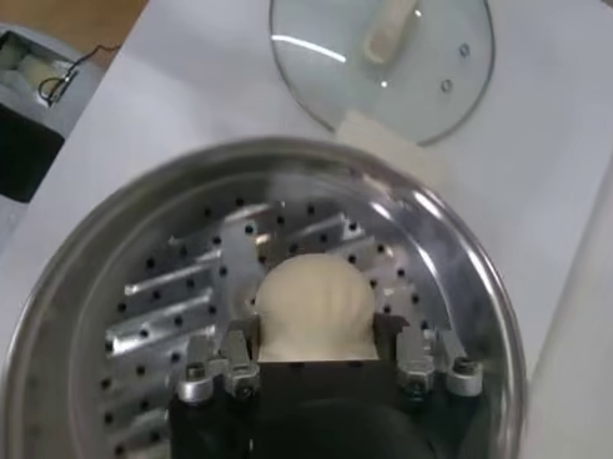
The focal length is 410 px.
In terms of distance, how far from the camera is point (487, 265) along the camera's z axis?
0.26 meters

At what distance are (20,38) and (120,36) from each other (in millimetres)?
267

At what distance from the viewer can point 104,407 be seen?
27.7 cm

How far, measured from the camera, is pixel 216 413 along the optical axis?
13.8 cm

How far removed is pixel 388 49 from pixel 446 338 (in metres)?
0.38

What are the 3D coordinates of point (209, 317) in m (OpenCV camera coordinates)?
(-0.071, 0.064, 0.297)

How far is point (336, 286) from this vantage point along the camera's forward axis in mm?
228

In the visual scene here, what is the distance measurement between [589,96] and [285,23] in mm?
406

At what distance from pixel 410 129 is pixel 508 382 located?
32.2cm

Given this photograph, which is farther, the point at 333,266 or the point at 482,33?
the point at 482,33

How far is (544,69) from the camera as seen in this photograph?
53.2 cm

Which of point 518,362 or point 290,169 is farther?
point 290,169

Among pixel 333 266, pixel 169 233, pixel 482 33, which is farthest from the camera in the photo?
pixel 482 33

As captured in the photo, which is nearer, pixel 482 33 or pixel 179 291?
pixel 179 291

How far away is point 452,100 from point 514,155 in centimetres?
10.5

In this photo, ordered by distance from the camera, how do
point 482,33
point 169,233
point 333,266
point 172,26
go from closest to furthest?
point 333,266 → point 169,233 → point 172,26 → point 482,33

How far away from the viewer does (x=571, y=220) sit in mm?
517

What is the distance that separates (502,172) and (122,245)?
442mm

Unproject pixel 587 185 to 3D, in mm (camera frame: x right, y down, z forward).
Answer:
(362, -57, 525)

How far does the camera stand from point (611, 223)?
516mm

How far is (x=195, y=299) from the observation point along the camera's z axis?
0.30 m

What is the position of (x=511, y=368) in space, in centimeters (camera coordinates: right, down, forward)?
(12.9, 8.7, 25.5)

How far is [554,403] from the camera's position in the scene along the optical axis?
47.9 centimetres
